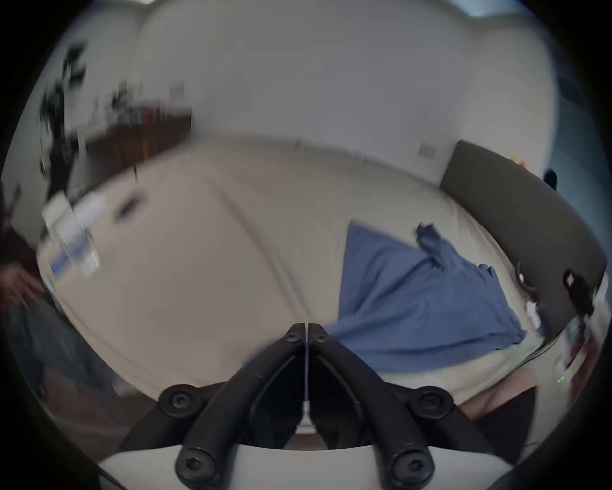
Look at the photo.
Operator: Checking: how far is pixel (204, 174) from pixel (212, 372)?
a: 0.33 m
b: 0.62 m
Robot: b
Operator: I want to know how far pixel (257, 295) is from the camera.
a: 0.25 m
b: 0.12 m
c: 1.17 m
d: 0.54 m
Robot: a
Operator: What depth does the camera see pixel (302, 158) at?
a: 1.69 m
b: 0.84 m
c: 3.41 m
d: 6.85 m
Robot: b
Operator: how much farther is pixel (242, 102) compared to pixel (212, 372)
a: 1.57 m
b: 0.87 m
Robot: b
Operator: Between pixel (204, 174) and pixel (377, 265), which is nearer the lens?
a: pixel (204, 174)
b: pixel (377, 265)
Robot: b
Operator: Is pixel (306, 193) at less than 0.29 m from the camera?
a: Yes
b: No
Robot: b
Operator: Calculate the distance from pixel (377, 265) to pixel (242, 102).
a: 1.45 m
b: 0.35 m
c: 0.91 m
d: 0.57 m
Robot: a
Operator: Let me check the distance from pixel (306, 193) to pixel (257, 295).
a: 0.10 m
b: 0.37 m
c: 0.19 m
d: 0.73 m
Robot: b
